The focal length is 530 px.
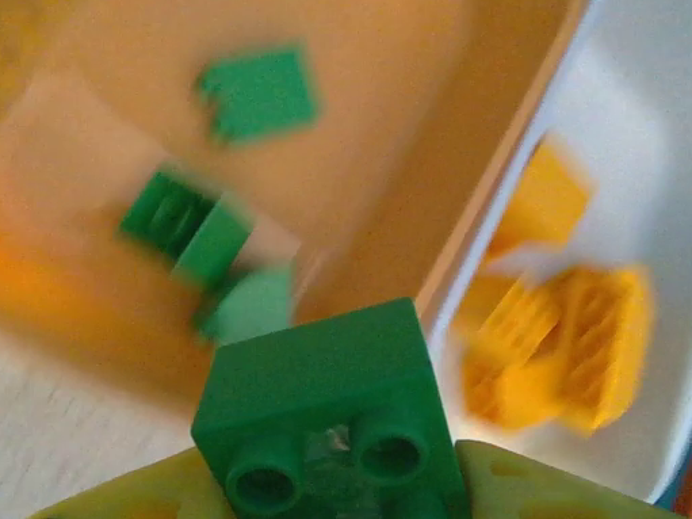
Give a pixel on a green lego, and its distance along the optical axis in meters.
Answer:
(325, 424), 0.070 meters

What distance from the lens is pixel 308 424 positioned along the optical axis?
0.07 metres

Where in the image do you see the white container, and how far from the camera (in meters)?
[676, 86], 0.285 meters

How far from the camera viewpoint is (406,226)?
0.21 meters

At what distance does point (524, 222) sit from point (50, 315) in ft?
0.58

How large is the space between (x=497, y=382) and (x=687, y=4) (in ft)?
0.64

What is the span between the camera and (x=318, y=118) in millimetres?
231

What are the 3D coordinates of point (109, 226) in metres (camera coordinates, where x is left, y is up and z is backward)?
(0.089, 0.012, -0.199)

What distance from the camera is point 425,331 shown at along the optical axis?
0.19 meters

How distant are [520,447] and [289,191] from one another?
0.19 meters

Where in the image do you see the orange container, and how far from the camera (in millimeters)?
(364, 31), 238 millimeters

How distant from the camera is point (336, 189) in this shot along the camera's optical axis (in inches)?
9.27

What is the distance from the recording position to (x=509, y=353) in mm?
235

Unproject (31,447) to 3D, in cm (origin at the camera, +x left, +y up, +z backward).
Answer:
(11.8, -7.0, -19.4)

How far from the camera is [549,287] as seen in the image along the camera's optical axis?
0.28 m

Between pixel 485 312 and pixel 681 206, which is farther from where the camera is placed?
pixel 681 206

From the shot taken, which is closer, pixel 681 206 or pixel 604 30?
pixel 604 30

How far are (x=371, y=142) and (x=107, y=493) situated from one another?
7.74 inches

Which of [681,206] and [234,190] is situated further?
[681,206]

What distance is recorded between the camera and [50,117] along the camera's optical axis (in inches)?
7.46
